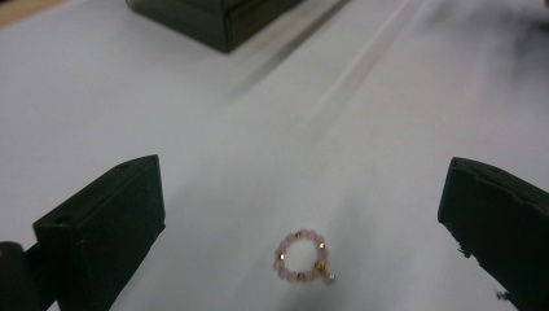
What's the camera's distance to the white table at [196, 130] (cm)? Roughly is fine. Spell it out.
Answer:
twenty centimetres
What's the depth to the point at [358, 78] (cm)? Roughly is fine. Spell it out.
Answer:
twenty-four centimetres
